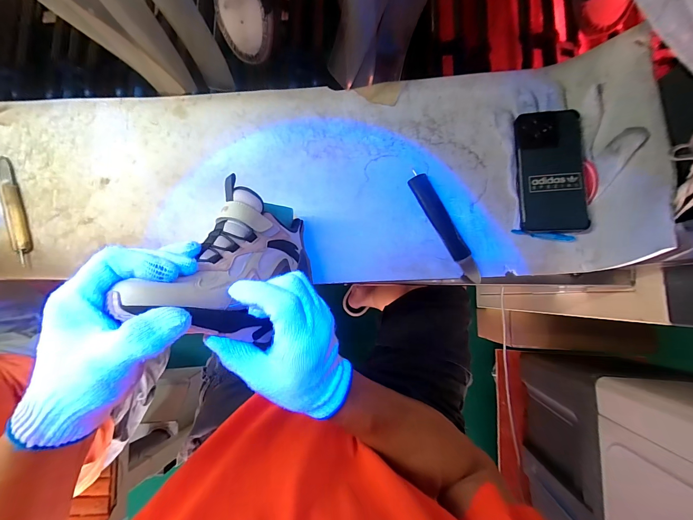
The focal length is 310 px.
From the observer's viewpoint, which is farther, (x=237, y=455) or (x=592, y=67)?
(x=592, y=67)

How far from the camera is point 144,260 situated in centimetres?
24.8

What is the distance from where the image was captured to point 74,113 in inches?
19.90

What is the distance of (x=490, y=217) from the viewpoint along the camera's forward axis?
0.427m

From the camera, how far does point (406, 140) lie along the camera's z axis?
1.474 feet

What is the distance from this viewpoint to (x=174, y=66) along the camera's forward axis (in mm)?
446

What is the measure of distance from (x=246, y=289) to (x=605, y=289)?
52.2 cm

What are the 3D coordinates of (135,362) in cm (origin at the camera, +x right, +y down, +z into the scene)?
(-15.4, 7.4, 22.3)

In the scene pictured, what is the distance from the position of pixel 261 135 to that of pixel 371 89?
0.588 ft

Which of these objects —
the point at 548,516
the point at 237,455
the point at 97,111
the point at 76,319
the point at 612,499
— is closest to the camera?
the point at 76,319

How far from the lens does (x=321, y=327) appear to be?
0.277m

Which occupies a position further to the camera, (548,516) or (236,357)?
(548,516)

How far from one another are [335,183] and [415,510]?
386mm

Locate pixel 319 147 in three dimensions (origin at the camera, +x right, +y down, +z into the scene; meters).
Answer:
(-0.040, -0.169, 0.458)

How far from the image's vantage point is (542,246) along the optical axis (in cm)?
41.8

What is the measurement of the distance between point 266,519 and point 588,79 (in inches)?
24.52

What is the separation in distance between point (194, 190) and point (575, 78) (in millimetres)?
568

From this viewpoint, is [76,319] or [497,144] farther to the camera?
[497,144]

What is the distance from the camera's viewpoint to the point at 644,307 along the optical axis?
15.74 inches

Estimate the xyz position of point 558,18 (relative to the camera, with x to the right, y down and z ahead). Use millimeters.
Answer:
(341, -390, 493)

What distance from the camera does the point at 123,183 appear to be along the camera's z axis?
0.483 metres

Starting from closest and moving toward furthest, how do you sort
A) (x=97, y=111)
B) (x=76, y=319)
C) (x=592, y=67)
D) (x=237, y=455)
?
(x=76, y=319) < (x=237, y=455) < (x=592, y=67) < (x=97, y=111)

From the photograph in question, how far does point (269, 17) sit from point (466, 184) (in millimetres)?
419
